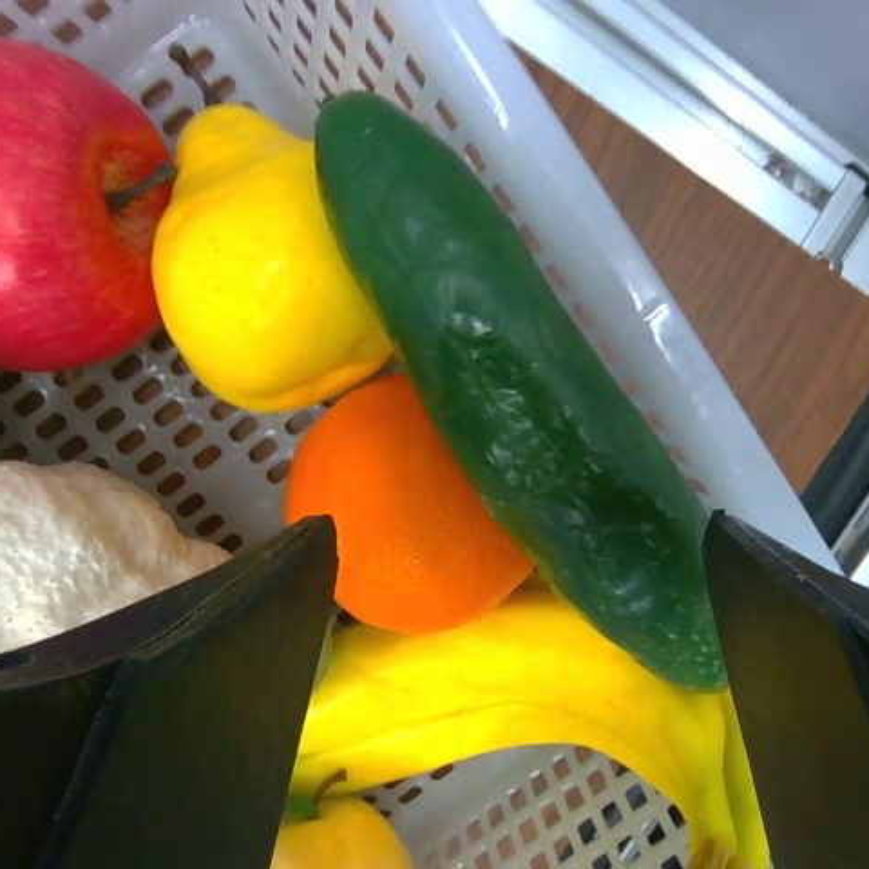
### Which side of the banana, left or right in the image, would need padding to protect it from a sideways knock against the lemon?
left

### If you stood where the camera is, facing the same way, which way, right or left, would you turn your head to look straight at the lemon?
left

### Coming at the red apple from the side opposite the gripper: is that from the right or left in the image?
left

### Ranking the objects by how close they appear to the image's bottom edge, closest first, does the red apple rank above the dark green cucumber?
no

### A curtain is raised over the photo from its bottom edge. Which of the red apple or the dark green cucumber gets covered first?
the dark green cucumber

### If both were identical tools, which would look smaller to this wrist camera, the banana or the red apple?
the banana

